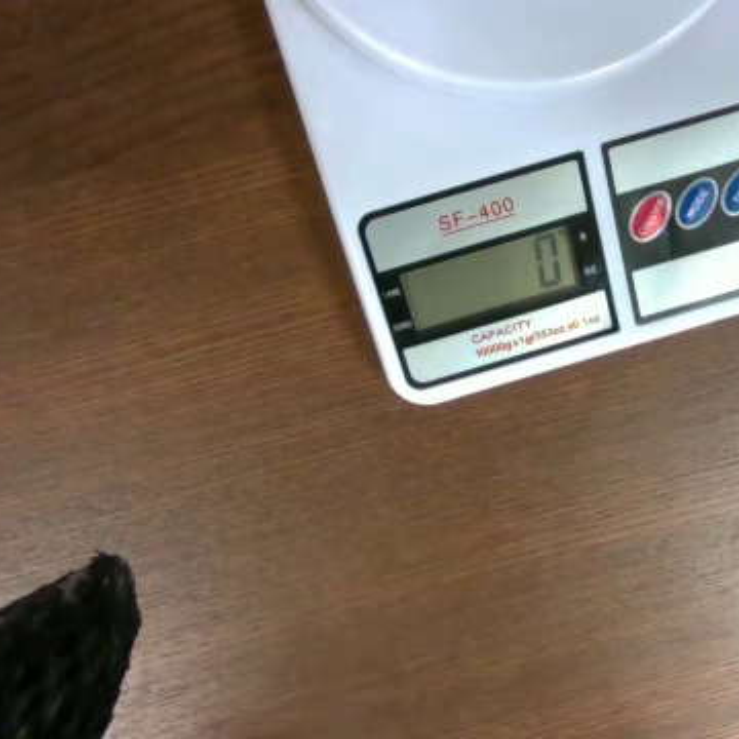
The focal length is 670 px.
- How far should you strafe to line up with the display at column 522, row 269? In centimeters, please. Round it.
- right 2 cm
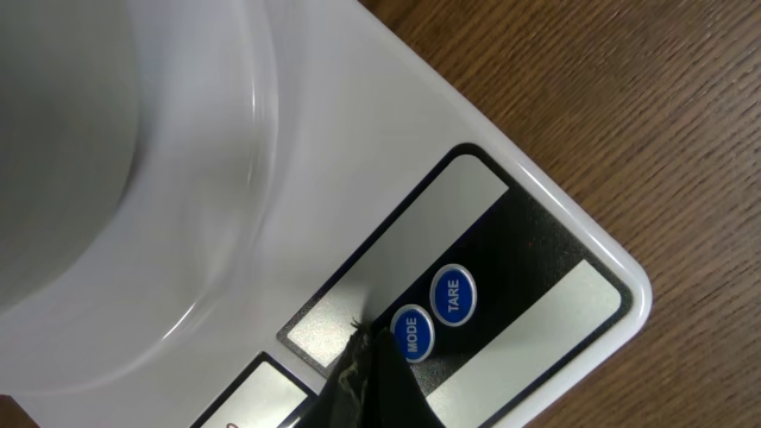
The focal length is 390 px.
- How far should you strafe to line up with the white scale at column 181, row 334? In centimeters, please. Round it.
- left 5 cm
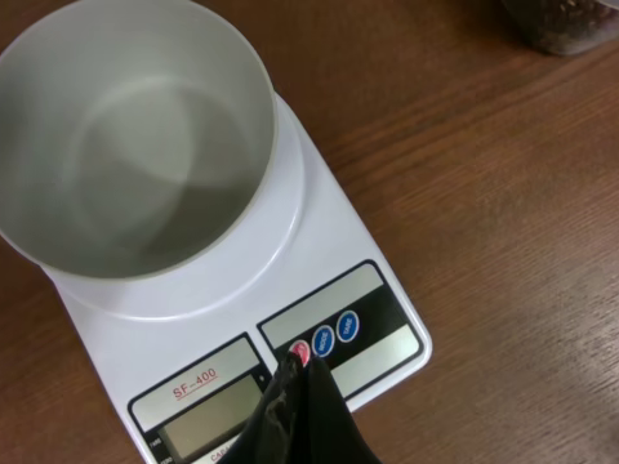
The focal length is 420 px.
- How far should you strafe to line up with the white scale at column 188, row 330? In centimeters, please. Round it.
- left 6 cm
